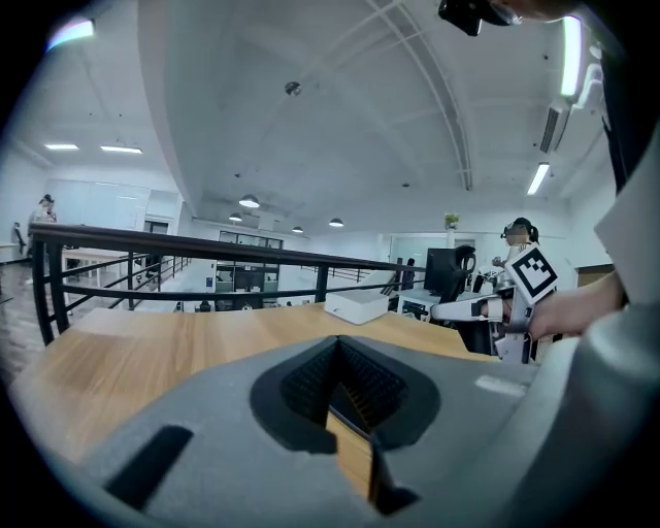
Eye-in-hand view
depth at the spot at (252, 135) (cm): 258.0
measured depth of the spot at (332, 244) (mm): 6570
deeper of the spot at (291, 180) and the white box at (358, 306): spot at (291, 180)
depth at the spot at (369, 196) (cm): 541.0
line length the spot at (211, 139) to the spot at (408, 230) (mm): 5990
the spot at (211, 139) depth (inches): 94.3
